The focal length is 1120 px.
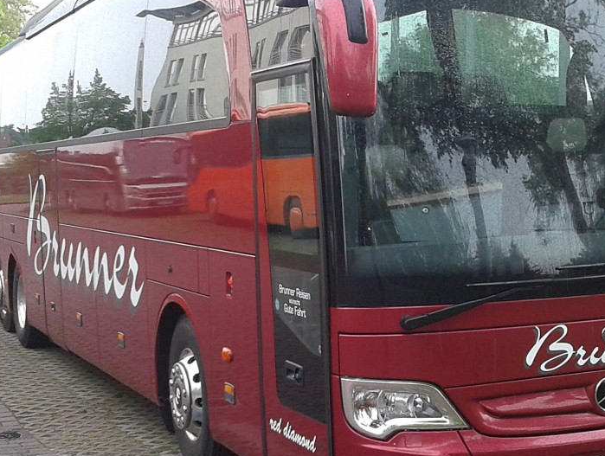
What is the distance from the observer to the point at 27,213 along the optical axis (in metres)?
12.1

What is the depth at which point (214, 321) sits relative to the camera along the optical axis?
6716 millimetres

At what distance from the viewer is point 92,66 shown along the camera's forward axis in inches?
380

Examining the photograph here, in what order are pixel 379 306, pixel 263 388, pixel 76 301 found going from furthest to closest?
pixel 76 301 > pixel 263 388 > pixel 379 306

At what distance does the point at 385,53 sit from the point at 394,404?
1587 millimetres

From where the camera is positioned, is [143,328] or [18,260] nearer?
[143,328]

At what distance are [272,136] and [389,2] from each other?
963 millimetres

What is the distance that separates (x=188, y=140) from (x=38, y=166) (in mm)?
4850

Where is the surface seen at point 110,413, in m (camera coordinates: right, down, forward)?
(-1.60, 1.54, 9.51)

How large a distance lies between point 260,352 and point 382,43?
1845mm

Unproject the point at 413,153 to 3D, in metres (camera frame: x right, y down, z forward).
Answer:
(0.50, -0.34, 5.03)

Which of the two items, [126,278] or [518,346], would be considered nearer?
[518,346]

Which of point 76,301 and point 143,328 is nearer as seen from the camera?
point 143,328

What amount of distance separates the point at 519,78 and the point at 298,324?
1586 mm

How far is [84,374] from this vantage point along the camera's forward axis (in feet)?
37.4

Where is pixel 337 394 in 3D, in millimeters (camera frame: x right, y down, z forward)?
(162, 751, 5095)

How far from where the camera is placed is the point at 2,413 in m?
9.66

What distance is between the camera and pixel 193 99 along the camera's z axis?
696cm

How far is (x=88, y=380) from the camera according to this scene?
36.3 feet

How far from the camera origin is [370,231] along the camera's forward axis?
4994mm

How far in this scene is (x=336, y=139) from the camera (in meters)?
5.02

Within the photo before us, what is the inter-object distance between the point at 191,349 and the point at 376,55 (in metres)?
3.30

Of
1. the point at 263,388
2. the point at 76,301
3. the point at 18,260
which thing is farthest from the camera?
the point at 18,260
